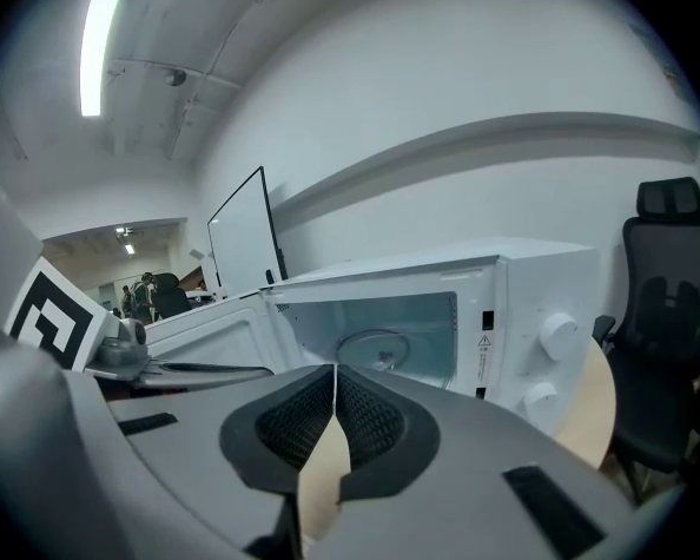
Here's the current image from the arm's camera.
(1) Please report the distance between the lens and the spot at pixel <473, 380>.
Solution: Approx. 17.8 centimetres
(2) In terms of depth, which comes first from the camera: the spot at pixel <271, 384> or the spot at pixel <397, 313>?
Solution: The spot at pixel <271, 384>
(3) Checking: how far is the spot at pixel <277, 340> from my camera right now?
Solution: Approx. 30.2 centimetres
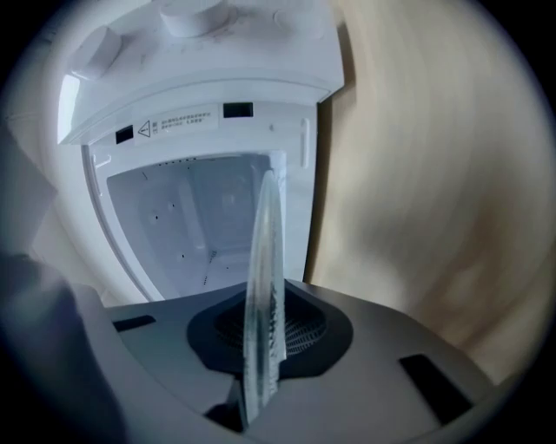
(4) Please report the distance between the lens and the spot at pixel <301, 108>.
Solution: Approx. 8.7 centimetres
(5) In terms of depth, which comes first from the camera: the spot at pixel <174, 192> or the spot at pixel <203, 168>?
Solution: The spot at pixel <174, 192>
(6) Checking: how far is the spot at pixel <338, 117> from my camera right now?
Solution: Approx. 9.3 centimetres
